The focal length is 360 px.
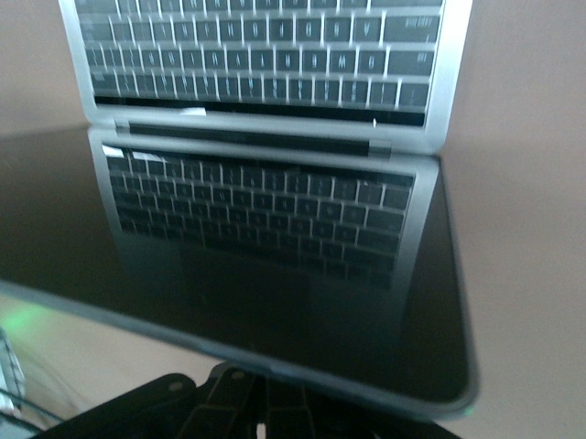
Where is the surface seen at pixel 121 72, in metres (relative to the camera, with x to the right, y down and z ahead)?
(-0.139, -0.118, 0.280)

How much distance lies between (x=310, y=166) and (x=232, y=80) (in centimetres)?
8.5

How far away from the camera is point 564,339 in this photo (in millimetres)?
260

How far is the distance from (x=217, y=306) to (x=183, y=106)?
0.18 meters

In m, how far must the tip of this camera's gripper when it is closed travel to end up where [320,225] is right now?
0.08

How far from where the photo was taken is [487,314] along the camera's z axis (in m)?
0.27

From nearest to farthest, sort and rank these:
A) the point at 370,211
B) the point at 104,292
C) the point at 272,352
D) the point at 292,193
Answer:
the point at 272,352
the point at 104,292
the point at 370,211
the point at 292,193

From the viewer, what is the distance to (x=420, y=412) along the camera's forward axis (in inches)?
3.64

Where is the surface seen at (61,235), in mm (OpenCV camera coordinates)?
(-131, 8, 197)

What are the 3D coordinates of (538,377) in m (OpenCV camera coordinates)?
(0.193, 0.124, 0.278)

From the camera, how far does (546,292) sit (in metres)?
0.25

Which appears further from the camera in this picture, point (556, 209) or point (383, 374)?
point (556, 209)

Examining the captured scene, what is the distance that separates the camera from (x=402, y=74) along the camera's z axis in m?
0.22

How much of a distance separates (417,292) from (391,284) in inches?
0.47

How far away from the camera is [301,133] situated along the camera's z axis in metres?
0.25

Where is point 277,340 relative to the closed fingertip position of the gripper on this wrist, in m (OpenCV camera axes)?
(0.004, -0.011, -0.019)

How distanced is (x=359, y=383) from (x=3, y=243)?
192mm

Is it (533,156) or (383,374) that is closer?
(383,374)

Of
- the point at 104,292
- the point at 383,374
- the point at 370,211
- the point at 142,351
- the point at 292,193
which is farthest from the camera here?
the point at 142,351

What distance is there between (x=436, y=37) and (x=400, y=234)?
0.12 m

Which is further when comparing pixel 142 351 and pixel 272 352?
pixel 142 351

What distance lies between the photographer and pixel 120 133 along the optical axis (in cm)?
30.6

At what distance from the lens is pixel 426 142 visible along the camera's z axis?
0.23 metres

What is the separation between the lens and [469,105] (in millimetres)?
221

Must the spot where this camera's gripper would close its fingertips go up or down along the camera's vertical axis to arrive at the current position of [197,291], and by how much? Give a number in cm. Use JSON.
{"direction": "up", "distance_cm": 2.6}

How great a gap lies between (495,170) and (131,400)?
236 millimetres

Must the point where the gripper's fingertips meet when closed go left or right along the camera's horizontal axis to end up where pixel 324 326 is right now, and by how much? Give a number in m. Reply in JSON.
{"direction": "right", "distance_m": 0.023}
